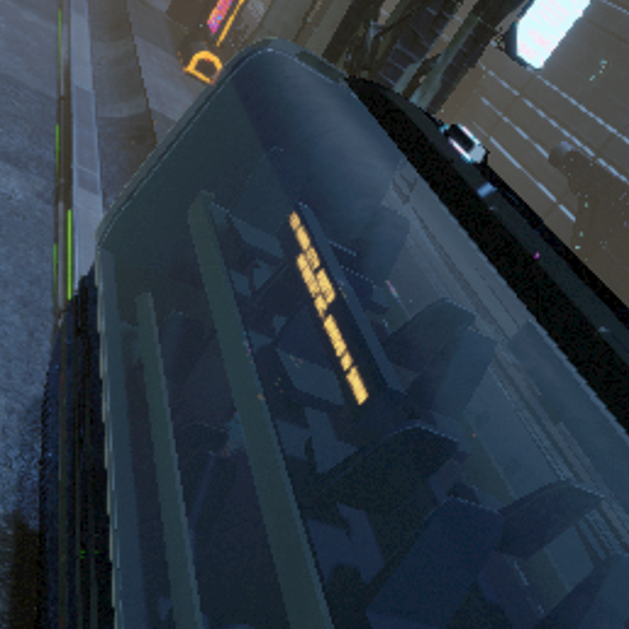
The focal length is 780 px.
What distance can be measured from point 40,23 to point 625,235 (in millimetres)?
19669

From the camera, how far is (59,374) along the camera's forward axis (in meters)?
8.02

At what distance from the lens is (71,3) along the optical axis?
2643cm

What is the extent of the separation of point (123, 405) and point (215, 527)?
59.0 inches

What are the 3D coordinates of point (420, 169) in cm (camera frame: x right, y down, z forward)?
(71, -98, 569)

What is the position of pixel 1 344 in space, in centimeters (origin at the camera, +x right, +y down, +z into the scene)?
(-471, 50, 1130)

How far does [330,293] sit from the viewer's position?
4.36 metres

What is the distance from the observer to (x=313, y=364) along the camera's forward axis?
544cm

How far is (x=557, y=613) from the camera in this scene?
4.20m

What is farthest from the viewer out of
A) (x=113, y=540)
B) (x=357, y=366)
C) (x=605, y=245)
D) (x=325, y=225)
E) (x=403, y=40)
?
(x=605, y=245)

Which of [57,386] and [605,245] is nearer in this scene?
[57,386]

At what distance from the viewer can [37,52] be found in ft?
75.2

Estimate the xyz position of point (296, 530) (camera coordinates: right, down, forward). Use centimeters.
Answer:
(-11, 111, 386)

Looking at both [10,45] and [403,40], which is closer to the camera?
[403,40]

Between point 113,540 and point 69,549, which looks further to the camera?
point 69,549

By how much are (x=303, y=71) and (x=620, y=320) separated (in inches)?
186

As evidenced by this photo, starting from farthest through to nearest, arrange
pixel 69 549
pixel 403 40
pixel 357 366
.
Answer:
pixel 403 40 > pixel 69 549 > pixel 357 366

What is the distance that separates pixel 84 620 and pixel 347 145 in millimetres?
5303

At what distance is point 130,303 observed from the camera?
28.9 ft

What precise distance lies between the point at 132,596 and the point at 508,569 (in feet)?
25.1

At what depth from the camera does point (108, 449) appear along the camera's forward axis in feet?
18.9

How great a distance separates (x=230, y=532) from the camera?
6925mm

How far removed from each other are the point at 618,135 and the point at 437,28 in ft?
55.1
